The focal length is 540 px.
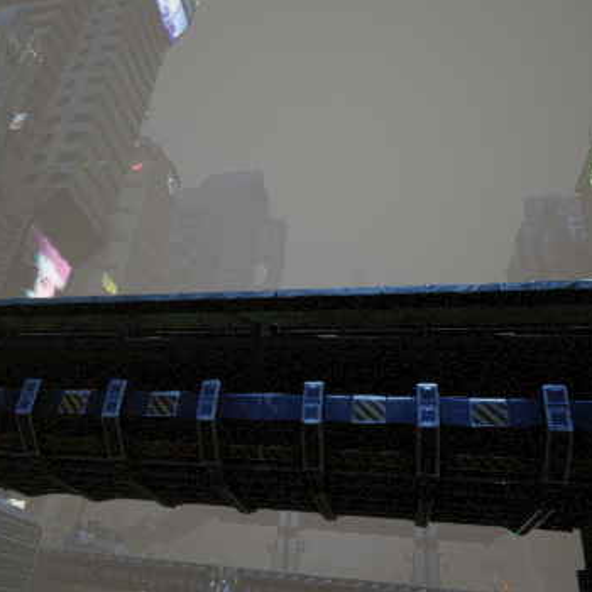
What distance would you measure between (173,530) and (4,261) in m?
35.5

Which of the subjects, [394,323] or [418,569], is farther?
[418,569]

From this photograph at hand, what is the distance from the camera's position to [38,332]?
8119 millimetres

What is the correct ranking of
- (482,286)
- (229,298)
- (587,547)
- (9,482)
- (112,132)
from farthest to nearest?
(112,132)
(9,482)
(587,547)
(229,298)
(482,286)

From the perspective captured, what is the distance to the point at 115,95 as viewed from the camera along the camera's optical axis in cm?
6475

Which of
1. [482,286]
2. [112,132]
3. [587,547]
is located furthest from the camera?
[112,132]

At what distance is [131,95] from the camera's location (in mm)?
68541

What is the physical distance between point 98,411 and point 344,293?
3.63 metres

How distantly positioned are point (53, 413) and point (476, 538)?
58.8m

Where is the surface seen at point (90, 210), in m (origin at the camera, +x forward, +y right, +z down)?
(58.06, -22.45, -9.01)

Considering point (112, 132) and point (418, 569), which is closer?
point (418, 569)

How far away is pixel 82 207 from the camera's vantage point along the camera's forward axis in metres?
56.1

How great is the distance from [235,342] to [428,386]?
8.04 ft

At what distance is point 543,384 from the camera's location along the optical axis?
6448mm

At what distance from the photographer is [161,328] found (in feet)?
25.3

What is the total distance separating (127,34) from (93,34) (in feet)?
13.9

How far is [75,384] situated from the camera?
24.9 ft

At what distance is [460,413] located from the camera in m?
6.28

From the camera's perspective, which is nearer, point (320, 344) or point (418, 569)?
point (320, 344)

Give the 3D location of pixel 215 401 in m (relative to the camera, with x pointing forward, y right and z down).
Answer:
(6.69, -1.04, 1.36)

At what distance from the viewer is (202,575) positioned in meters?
32.9

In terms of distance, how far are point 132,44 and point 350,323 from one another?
73.2 metres

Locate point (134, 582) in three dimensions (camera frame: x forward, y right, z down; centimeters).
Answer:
(3352, -1082, 1917)
